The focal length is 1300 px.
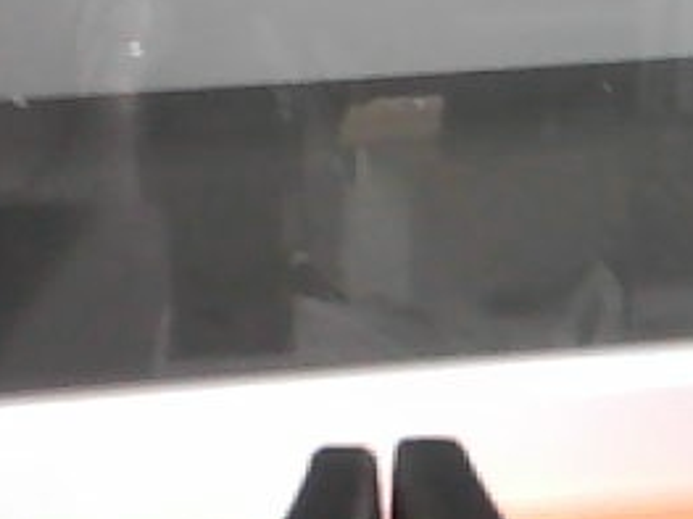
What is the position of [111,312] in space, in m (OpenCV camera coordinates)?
(-0.113, 0.025, 0.632)

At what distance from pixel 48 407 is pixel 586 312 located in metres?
0.35

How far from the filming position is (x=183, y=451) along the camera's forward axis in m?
0.30

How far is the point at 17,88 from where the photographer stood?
99.9cm

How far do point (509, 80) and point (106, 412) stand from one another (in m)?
0.73

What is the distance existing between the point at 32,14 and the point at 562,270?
508mm

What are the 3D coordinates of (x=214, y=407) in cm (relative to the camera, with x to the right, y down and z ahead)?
(-3.0, 3.4, 29.8)

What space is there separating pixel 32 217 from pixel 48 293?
11.7 cm

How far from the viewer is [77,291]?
658mm

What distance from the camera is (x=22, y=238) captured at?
2.391 feet

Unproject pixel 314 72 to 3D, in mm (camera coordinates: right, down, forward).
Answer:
(-25, -147, 1013)

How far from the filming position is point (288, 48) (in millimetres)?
1003

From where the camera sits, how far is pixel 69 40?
3.239ft

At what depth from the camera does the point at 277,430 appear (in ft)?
0.99

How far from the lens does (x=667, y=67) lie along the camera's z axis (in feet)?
3.29

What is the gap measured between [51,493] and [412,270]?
1.234 ft

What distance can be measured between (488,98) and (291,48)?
0.545ft

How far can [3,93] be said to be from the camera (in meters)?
1.00
